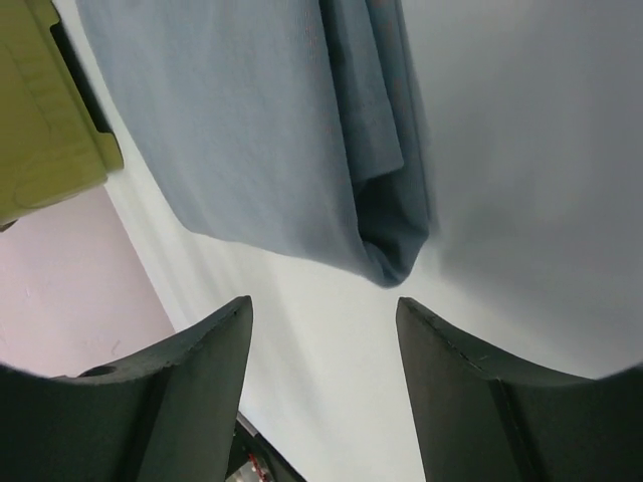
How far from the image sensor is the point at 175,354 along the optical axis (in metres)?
0.09

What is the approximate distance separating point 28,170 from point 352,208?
47.0 cm

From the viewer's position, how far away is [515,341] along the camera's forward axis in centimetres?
16.1

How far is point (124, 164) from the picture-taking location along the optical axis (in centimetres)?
53.8

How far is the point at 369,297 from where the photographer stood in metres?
0.23

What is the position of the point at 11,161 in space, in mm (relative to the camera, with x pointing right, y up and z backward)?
(-354, 93, -437)

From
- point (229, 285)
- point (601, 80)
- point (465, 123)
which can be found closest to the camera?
point (601, 80)

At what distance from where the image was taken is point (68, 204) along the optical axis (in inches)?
30.73

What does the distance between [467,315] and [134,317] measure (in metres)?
0.88

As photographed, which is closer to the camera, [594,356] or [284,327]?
[594,356]

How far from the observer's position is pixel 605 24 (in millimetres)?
96

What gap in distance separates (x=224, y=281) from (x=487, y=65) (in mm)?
364

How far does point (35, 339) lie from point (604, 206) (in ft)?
3.16

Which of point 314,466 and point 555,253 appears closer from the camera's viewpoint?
point 555,253

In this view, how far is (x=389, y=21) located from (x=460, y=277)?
10.4 centimetres

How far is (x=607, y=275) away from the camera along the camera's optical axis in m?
0.12

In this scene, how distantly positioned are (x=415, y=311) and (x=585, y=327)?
0.201ft

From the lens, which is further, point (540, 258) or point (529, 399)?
point (540, 258)

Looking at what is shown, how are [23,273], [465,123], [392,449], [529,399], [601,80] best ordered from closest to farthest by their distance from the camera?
[529,399] < [601,80] < [465,123] < [392,449] < [23,273]

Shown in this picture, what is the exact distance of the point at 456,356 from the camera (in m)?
0.09

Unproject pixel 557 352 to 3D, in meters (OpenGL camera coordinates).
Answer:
(0.088, -0.042, -0.148)

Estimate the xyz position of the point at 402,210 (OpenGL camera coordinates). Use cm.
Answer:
(3.1, 1.4, -16.1)

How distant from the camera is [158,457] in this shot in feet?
0.23
